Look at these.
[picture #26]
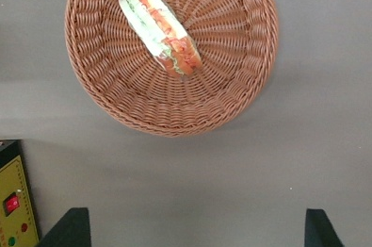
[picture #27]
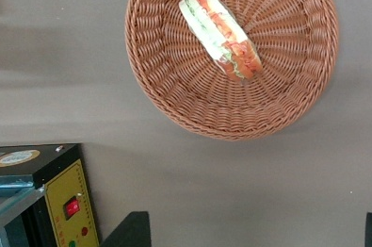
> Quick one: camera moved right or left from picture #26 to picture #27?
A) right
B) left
B
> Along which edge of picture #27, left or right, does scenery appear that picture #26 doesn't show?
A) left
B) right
A
